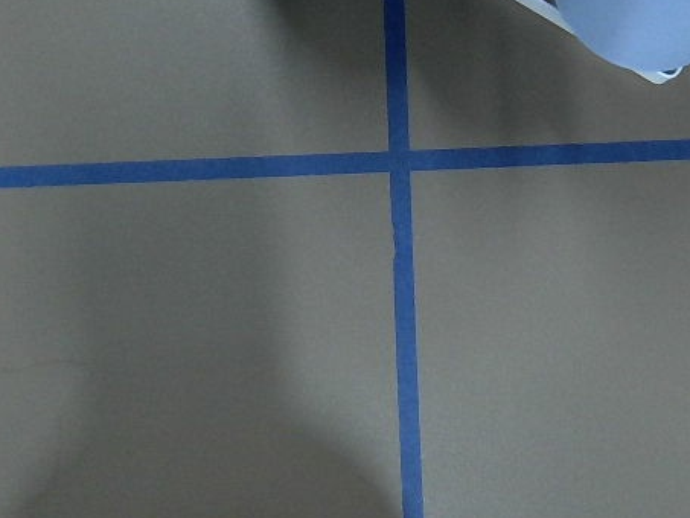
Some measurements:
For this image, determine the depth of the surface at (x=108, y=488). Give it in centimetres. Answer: 35.3 centimetres
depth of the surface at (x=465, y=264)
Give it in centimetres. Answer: 34.0 centimetres
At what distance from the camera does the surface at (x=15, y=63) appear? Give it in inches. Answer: 13.7 inches
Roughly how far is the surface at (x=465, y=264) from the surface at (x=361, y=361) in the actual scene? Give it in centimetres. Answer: 6.9 centimetres
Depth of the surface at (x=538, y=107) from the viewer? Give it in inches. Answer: 13.2 inches
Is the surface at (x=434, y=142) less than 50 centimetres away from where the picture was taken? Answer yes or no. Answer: yes
